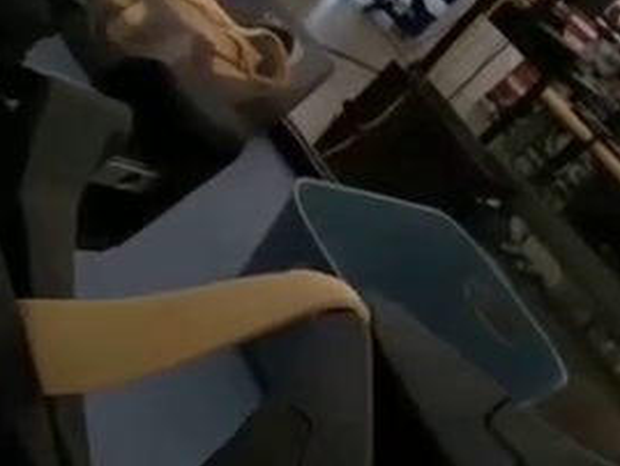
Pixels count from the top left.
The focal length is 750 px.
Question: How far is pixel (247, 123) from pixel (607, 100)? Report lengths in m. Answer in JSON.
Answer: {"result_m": 3.09}

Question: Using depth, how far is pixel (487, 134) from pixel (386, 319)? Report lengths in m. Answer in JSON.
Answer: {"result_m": 3.23}

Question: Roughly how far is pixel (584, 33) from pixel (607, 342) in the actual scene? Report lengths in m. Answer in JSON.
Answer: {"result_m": 1.31}

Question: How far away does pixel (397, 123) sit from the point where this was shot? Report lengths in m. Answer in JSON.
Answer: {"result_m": 2.58}

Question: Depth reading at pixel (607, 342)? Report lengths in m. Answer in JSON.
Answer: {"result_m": 3.13}

